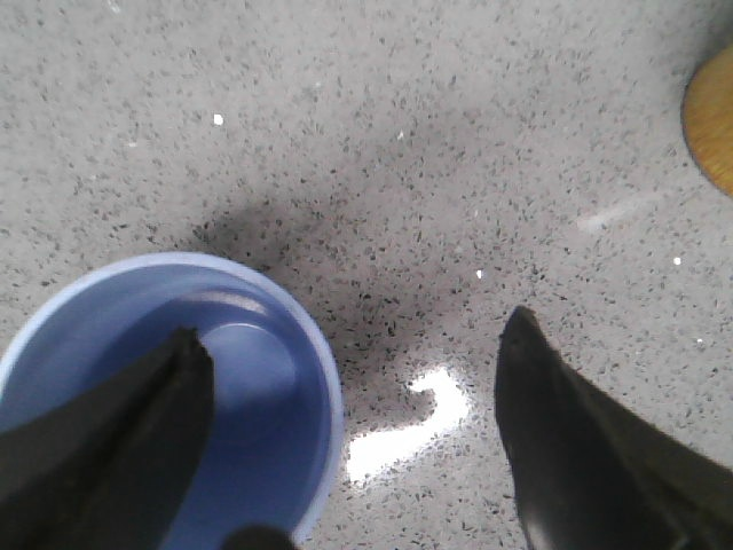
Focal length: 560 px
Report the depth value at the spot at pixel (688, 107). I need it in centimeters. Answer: roughly 26 cm
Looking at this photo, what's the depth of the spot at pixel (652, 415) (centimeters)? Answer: roughly 24 cm
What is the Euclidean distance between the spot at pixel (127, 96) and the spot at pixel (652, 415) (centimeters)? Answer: roughly 26 cm
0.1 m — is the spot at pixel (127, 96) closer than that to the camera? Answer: nope
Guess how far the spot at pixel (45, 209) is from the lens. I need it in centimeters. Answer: roughly 23 cm
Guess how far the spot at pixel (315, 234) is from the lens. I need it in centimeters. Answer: roughly 24 cm
